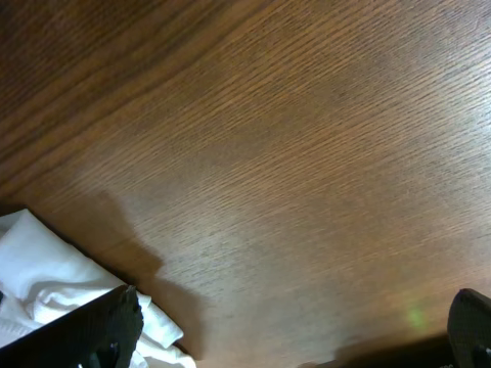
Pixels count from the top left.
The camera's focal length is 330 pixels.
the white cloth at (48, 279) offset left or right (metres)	left by 0.182
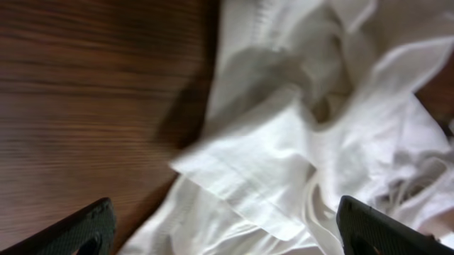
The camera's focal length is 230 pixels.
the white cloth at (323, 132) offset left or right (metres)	right by 0.066
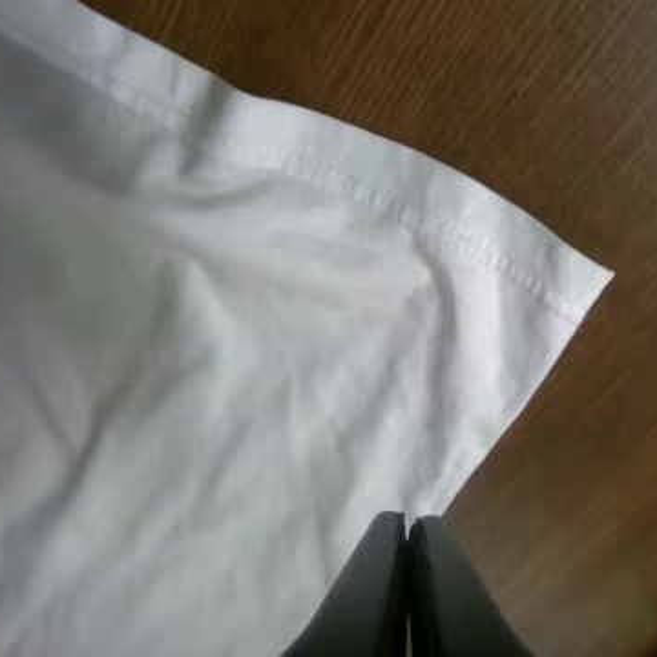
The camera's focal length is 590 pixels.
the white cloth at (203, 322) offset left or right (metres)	left by 0.070
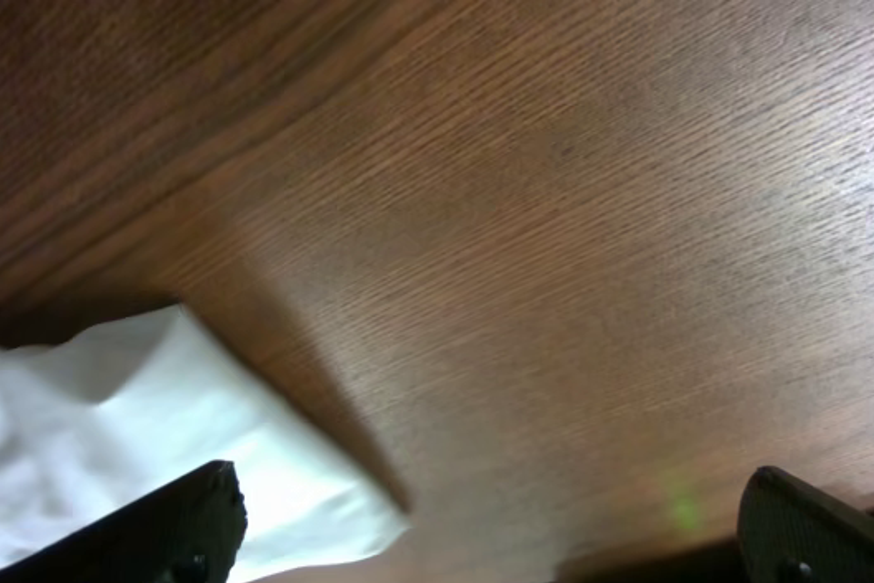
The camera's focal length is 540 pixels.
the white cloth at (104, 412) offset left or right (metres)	left by 0.184
